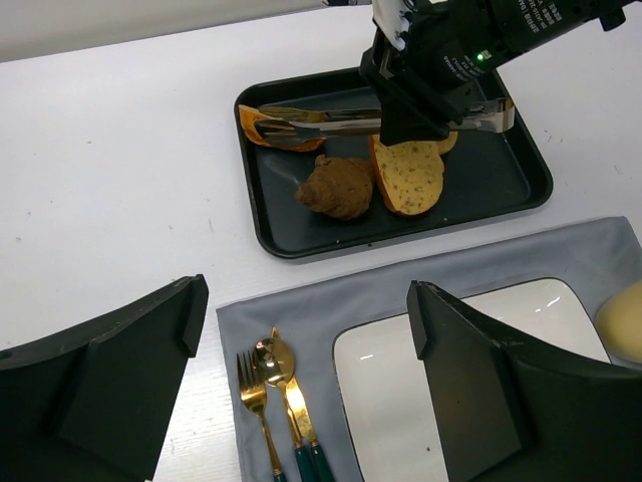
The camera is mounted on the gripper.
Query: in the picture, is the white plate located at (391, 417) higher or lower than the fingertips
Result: lower
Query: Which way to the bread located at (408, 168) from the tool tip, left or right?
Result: right
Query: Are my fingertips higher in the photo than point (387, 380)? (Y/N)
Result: Y
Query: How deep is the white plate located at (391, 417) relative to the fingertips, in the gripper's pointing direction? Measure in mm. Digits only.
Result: 24
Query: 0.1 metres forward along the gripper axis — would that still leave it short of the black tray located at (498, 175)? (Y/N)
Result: Y
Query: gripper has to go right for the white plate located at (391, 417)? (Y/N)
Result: Y
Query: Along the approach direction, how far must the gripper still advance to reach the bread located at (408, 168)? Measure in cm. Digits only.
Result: 25.8
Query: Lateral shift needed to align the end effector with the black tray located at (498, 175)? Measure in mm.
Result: 218 right
